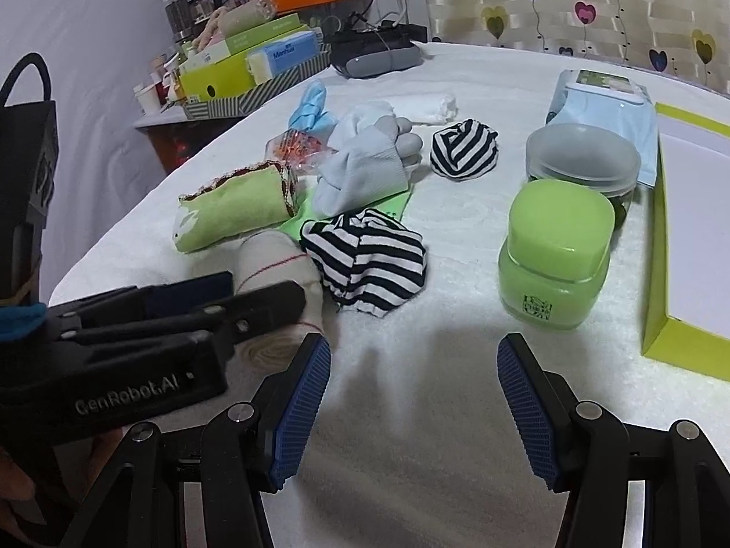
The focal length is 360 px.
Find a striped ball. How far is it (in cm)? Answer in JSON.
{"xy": [463, 149], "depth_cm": 26.6}
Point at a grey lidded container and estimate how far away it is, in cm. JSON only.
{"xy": [581, 155], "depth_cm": 17.7}
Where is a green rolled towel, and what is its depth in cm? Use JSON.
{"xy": [232, 207], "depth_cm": 24.8}
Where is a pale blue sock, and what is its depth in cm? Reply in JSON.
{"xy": [360, 164], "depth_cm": 22.4}
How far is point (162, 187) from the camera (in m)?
0.37
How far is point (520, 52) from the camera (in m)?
0.52
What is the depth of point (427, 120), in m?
0.34
